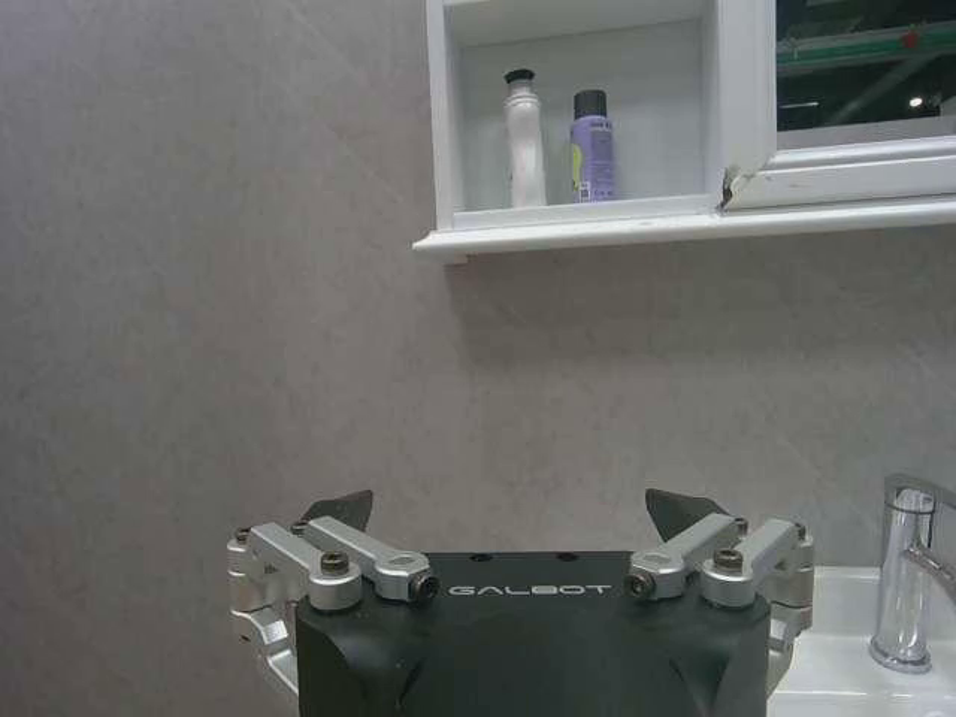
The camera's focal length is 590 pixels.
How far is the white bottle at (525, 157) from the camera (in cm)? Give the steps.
Actual span ≈ 13.5 cm
Opposite edges: (520, 69), (529, 205)
Span in the image = sqrt((529 - 520)^2 + (205 - 69)^2) = 136 px
Depth = focal length * actual span / span in the image = 590 * 13.5 / 136 = 58.6 cm
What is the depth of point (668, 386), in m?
0.648
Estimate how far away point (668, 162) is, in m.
0.632
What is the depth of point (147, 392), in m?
0.752
